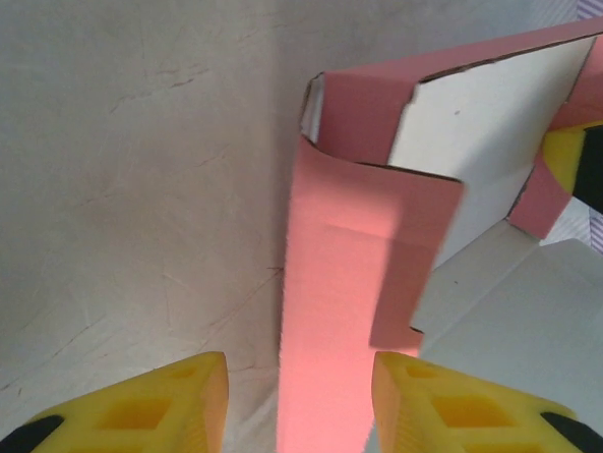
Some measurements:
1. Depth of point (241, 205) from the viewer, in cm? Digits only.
15.2
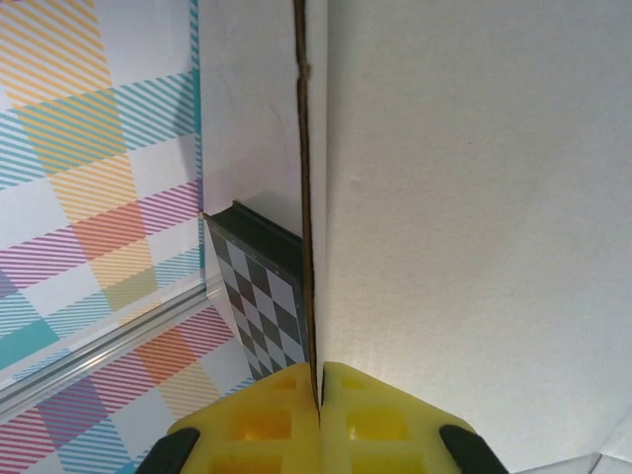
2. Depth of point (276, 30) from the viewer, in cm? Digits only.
28.0
